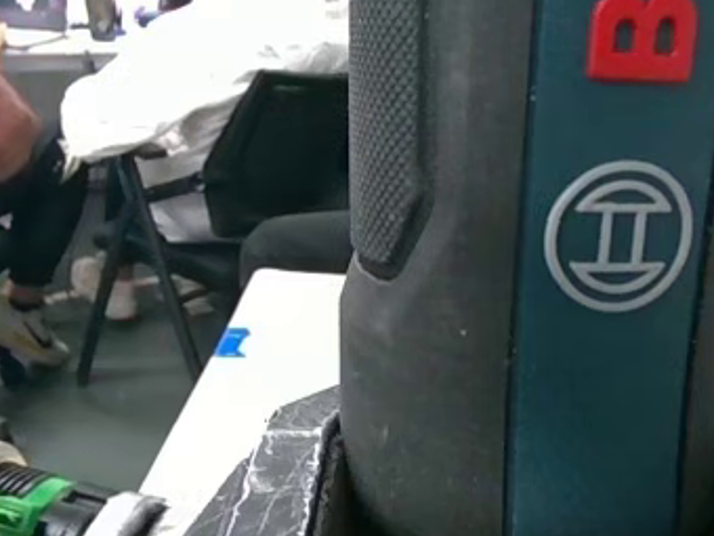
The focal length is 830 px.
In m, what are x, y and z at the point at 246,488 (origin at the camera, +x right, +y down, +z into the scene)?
(-0.009, 0.019, 0.072)

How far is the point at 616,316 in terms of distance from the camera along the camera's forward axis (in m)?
0.06

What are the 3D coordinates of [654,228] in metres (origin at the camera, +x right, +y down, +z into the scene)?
(0.022, -0.003, 0.059)

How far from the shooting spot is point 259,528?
6.6 centimetres

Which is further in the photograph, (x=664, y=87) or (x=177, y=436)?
(x=177, y=436)

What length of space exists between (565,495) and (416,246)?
0.077 feet

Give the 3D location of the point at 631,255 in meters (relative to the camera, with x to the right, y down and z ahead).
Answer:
(0.020, -0.001, 0.059)

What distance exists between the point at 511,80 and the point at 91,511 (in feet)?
0.77

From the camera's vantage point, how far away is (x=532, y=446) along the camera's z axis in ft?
0.21

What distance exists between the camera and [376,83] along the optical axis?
65 millimetres

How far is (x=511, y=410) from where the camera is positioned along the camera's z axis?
0.06 m

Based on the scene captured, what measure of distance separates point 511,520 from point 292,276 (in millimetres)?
602

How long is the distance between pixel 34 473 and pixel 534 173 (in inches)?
9.88

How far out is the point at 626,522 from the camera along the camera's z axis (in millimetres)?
66

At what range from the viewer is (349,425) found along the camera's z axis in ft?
0.25

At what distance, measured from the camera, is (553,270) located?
0.06 metres

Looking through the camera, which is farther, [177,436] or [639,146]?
[177,436]

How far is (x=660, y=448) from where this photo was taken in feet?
0.21

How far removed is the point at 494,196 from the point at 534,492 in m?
0.02
